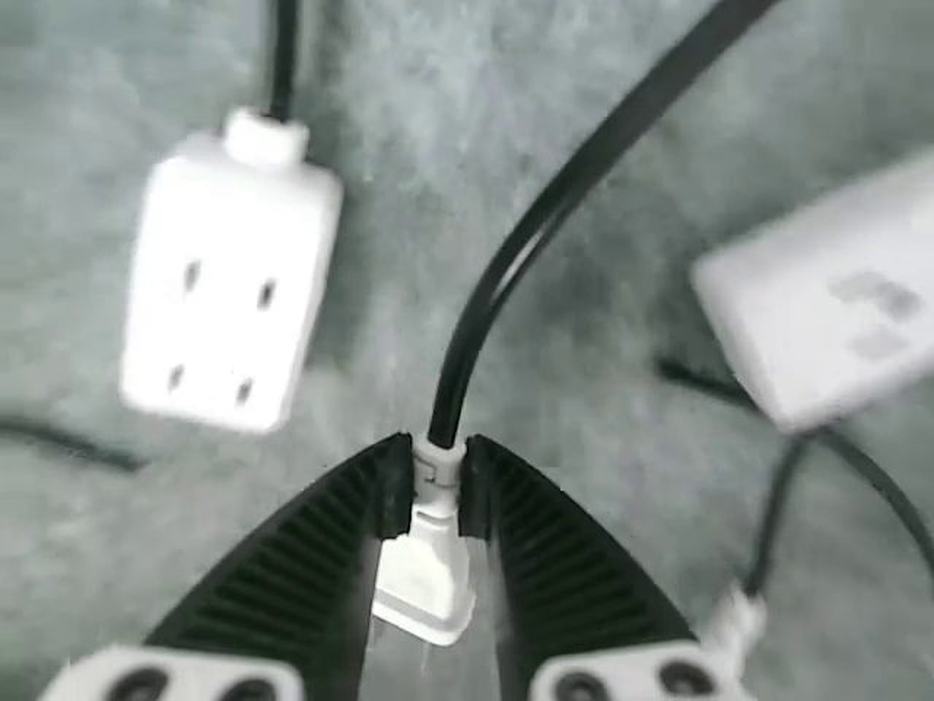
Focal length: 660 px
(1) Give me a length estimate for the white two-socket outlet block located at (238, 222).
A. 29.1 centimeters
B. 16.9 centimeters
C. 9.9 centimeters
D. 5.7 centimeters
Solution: D
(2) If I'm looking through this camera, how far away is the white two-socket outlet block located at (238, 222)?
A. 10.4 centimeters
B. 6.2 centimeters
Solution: A
